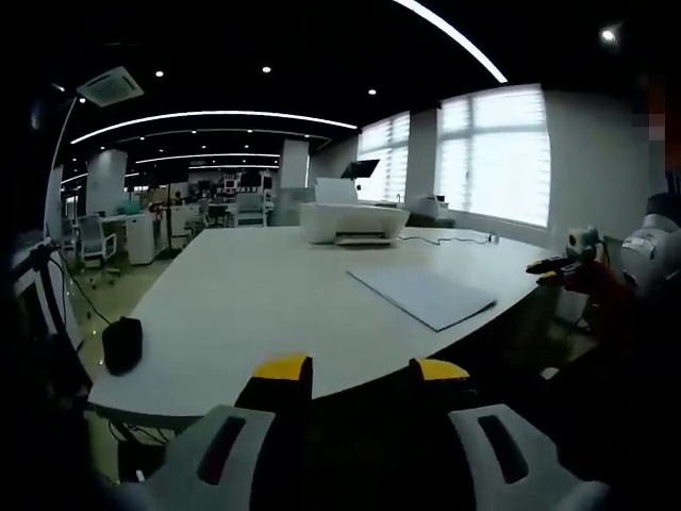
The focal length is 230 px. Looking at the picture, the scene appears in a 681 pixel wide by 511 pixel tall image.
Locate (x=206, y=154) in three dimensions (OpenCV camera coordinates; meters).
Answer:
(-4.264, -2.858, 4.873)

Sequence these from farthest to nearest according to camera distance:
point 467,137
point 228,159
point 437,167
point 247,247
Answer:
point 228,159 > point 437,167 > point 467,137 > point 247,247

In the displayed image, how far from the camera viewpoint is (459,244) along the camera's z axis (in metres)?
1.118

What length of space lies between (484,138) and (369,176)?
1694 mm

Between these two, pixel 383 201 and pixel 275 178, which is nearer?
pixel 383 201

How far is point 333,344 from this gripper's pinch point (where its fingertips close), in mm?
150

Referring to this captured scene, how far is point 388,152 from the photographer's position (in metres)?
3.973

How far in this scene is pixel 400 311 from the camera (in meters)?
0.361

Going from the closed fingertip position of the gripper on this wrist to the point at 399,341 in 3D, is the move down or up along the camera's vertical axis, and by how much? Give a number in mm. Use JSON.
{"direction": "down", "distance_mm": 62}

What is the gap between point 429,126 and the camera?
300.6cm

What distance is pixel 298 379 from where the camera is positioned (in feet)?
0.254

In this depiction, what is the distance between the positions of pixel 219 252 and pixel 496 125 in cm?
312.0

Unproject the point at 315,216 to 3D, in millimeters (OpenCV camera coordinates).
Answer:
(-142, -134, 766)

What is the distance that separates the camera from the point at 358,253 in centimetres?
73.7

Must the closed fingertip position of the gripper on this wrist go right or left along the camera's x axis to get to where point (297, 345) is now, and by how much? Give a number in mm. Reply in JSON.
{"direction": "left", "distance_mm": 69}

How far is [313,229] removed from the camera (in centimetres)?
80.0

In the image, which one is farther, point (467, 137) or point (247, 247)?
point (467, 137)

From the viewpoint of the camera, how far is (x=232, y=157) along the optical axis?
5.303 meters

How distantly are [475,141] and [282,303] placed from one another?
312.9cm

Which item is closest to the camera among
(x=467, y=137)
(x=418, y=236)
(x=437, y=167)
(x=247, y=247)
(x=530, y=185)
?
(x=247, y=247)

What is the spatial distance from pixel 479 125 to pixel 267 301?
321.4 cm

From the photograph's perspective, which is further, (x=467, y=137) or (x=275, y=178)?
(x=275, y=178)

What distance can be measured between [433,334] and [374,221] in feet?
2.208

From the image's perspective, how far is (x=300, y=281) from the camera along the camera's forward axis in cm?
45.5

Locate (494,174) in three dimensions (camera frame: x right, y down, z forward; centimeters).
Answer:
(170.5, -100.1, 225.9)

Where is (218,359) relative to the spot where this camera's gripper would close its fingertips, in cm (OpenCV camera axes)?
(-15.1, 6.6, 7.1)

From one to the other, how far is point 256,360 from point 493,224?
2.822 m
